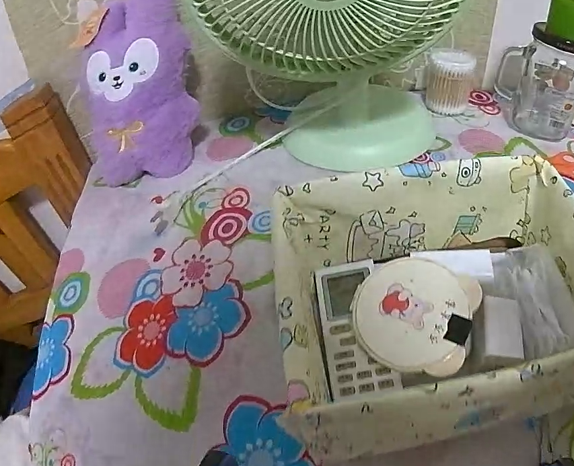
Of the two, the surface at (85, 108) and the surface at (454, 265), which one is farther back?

the surface at (85, 108)

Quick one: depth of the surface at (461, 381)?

about 15.8 cm

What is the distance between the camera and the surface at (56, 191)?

about 52.8 cm

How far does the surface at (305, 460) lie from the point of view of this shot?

about 23.7 cm

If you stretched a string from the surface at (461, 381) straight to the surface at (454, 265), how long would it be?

about 11.6 cm

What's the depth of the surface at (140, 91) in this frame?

about 41.3 cm

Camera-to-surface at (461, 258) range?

about 26.1 cm

